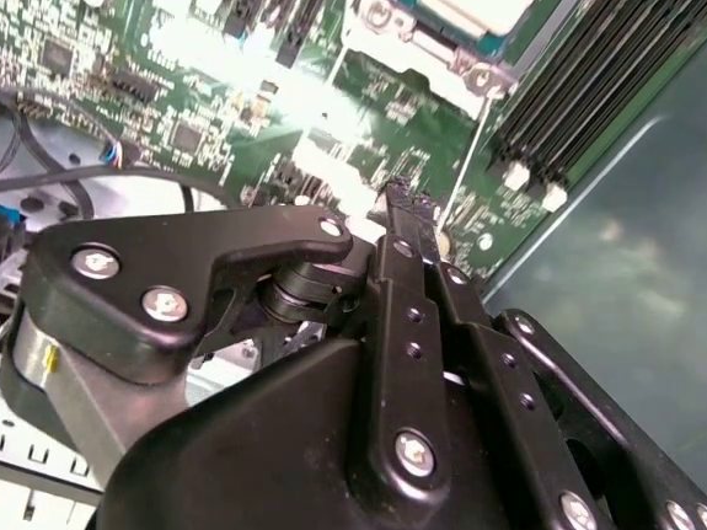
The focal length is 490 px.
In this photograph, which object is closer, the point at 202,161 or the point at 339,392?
the point at 339,392

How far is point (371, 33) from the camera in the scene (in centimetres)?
18.3

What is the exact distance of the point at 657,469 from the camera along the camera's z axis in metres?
0.088

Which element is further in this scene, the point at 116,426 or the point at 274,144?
the point at 274,144

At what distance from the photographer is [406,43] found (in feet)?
0.601

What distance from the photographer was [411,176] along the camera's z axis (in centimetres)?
22.2

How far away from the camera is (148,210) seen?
256 millimetres

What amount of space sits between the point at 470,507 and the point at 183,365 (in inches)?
1.80

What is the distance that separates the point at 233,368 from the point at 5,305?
0.112 metres

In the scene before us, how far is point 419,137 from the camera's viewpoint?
0.690 feet

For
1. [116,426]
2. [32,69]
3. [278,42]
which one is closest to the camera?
[116,426]

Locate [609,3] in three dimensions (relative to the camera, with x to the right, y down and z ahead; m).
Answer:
(0.094, -0.096, 0.174)

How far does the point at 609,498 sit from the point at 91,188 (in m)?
0.255

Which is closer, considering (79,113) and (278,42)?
(278,42)

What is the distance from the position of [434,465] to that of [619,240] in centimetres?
15.6

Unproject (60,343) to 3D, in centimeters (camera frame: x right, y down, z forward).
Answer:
(-4.2, 1.1, 7.0)

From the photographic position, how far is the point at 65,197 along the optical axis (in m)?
0.255

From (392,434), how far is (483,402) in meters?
0.028

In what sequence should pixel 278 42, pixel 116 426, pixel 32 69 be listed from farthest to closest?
pixel 32 69, pixel 278 42, pixel 116 426

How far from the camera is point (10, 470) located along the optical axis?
0.749ft

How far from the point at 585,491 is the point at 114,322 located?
0.070 m

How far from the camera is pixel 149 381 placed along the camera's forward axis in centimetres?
7.1

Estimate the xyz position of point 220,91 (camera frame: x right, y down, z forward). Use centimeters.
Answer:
(-5.6, -7.3, 20.3)
